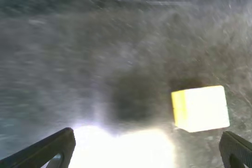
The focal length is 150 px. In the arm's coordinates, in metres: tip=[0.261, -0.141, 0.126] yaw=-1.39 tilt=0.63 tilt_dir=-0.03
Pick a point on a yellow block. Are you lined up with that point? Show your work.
Yellow block: at (200, 108)
Where the gripper would land, going straight down: (135, 116)
Error right in the picture: about 0.074 m
Error up in the picture: about 0.015 m
Picture right, in the arm's axes = (cos(yaw), sin(yaw)) = (cos(-1.39), sin(-1.39)) = (0.180, -0.984)
Picture up, in the arm's axes = (-sin(yaw), cos(yaw)) = (0.984, 0.180)
Move = error right * picture right + error up * picture up = 0.074 * (0.180, -0.984) + 0.015 * (0.984, 0.180) = (0.028, -0.070) m
Goal = tip + move = (0.261, -0.141) + (0.028, -0.070) = (0.289, -0.211) m
Distance to move = sqrt(0.028^2 + (-0.070)^2) = 0.075 m
Lined up (within 0.02 m)? 0.075 >= 0.02, so no
